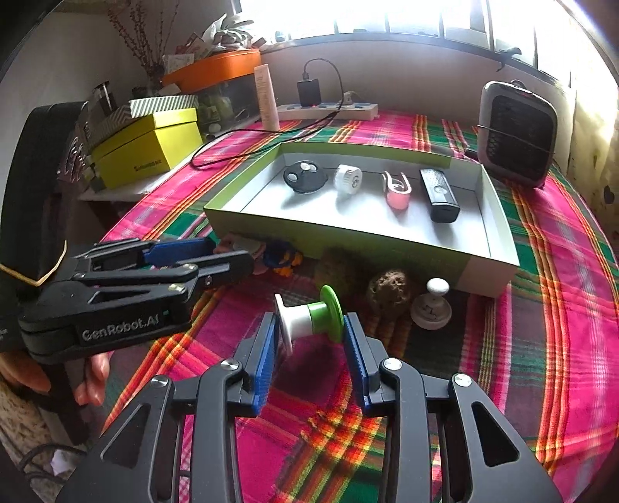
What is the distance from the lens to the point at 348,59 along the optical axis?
0.451 meters

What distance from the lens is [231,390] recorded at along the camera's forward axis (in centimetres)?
6.8

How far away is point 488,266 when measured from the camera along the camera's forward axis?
113mm

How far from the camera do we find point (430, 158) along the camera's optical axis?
21.1cm

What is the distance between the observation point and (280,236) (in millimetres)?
170

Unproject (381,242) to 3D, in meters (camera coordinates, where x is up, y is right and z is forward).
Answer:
(0.010, 0.044, 0.137)

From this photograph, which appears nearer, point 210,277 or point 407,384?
point 407,384

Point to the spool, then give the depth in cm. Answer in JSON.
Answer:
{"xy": [310, 310], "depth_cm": 11.9}

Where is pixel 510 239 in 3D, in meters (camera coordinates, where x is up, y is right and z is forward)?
(0.014, 0.137, 0.117)

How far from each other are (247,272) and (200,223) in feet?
0.430

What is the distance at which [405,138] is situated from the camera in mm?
334

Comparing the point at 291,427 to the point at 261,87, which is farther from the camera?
the point at 261,87

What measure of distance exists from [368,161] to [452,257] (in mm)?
165

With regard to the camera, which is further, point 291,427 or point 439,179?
point 439,179

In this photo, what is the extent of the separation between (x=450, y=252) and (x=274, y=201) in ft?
0.581

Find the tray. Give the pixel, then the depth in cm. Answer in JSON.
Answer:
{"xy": [499, 216], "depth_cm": 14.1}

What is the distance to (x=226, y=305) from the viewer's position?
161 mm

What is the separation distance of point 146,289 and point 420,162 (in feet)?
0.849

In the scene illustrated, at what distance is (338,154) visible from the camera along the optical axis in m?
0.254

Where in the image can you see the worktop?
(561, 271)
